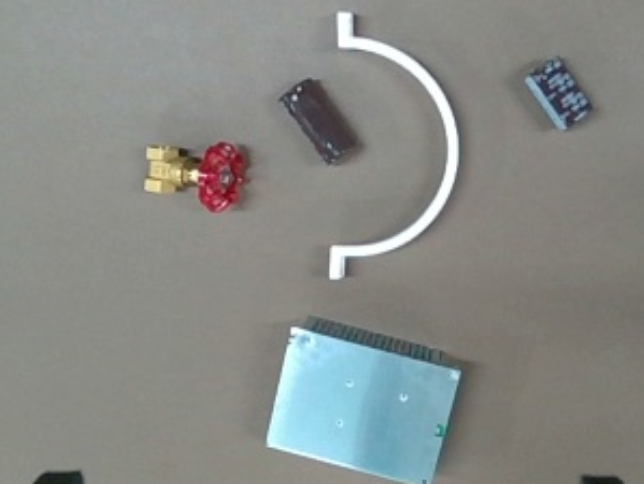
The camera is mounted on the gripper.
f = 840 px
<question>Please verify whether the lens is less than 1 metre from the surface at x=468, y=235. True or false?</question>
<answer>True.</answer>
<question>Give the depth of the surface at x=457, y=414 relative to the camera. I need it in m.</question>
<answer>0.662</answer>
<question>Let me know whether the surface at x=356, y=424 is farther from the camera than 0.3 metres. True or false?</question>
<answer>True.</answer>
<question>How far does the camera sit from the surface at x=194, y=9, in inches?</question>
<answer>25.0</answer>
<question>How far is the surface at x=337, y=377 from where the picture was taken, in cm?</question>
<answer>63.3</answer>
